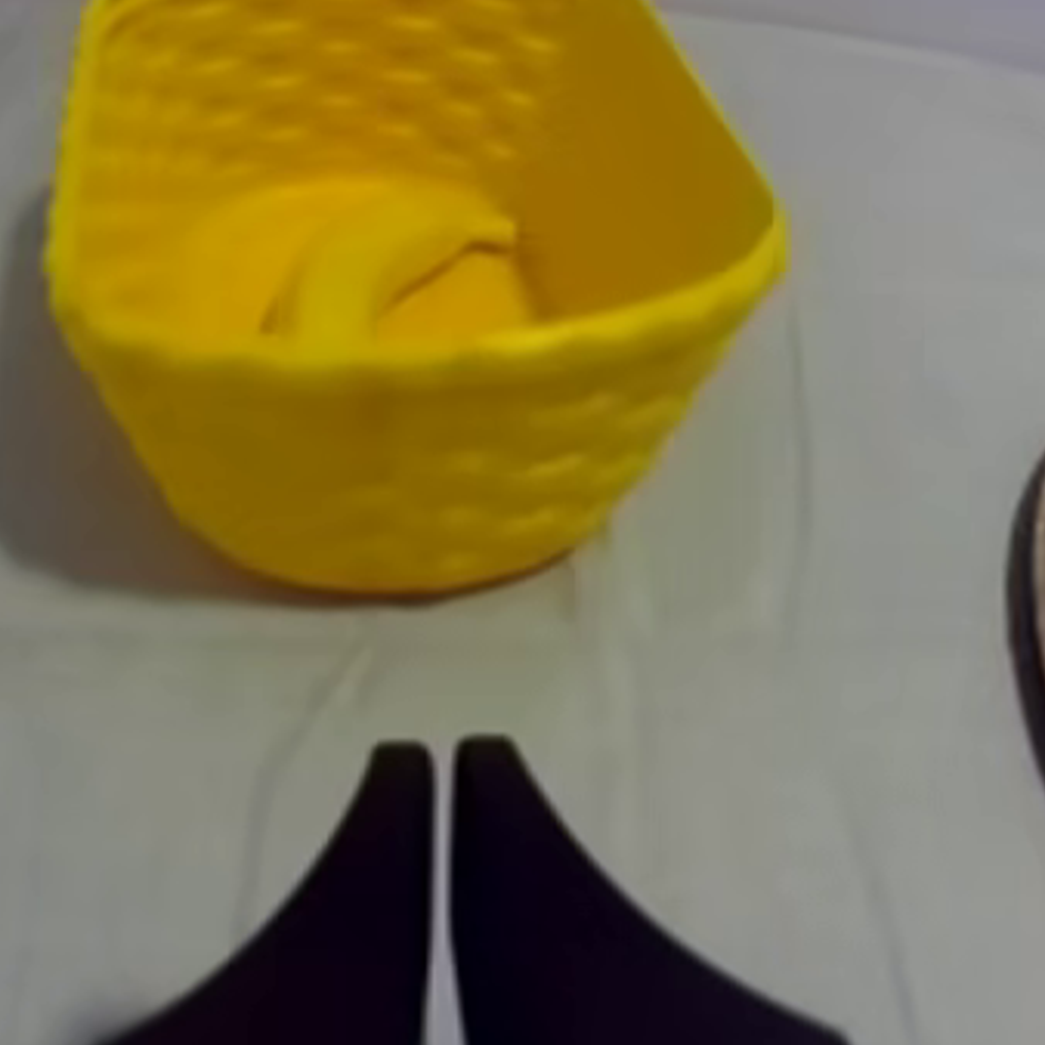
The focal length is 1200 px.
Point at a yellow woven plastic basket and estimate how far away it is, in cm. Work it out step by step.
Pixel: (409, 440)
Opposite edges: (51, 285), (774, 285)
Apparent span = 774 - 51 = 723 px
Actual span: about 17.9 cm
Depth = focal length * actual span / apparent span = 1200 * 17.9 / 723 = 29.7 cm
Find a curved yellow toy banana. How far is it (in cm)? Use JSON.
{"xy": [372, 248], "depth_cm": 44.8}
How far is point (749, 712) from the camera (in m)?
0.346
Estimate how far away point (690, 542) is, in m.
0.385
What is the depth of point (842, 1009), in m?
0.287
